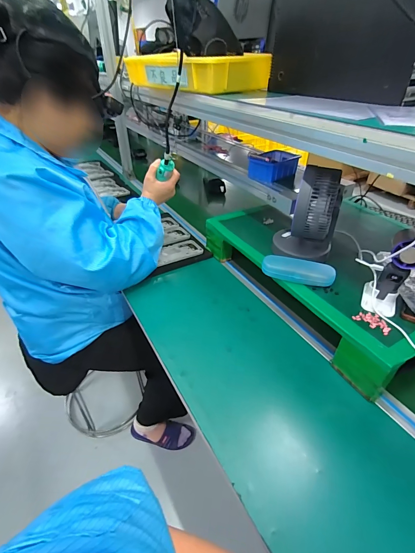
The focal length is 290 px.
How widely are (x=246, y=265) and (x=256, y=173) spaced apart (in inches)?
10.39

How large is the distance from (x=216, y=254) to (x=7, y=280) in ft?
1.798

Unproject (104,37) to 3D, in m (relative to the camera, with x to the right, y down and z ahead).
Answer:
(-0.396, -0.925, 1.104)

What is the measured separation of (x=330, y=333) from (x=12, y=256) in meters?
0.702

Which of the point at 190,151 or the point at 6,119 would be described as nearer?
the point at 6,119

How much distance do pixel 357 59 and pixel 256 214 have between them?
0.422 meters

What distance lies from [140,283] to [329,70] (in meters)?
0.691

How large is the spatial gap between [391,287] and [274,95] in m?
0.602

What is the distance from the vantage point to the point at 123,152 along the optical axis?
137.1 cm

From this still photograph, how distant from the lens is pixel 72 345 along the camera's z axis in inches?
30.86

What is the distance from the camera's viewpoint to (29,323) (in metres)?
0.760

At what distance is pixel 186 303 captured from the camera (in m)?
0.736

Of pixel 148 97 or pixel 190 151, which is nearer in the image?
pixel 148 97

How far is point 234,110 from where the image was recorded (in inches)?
26.78

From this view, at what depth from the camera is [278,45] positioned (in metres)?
0.740

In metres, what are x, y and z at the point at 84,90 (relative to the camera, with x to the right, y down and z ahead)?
(-0.277, -0.422, 0.647)

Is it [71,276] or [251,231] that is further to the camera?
[251,231]

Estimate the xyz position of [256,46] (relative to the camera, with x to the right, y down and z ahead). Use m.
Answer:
(0.162, -0.761, 0.943)

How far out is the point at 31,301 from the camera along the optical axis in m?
0.712

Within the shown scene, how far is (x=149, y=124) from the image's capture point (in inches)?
50.23

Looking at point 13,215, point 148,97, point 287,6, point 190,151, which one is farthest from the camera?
point 190,151

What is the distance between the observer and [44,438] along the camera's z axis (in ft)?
3.730

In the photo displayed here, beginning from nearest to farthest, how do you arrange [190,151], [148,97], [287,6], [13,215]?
[13,215] → [287,6] → [148,97] → [190,151]
